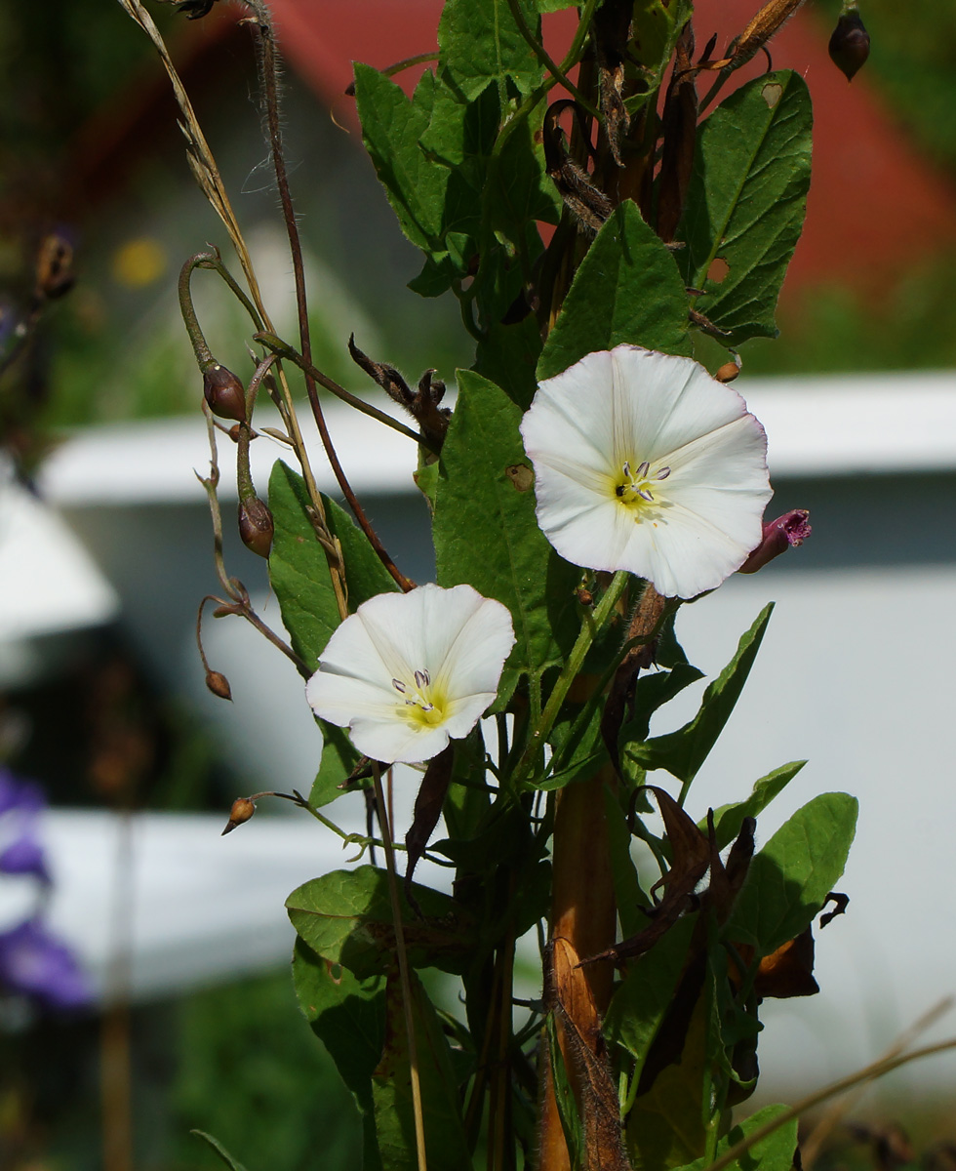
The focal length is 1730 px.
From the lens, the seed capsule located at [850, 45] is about 7 in away.
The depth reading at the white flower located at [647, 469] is 6 in.
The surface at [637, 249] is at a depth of 6 in.
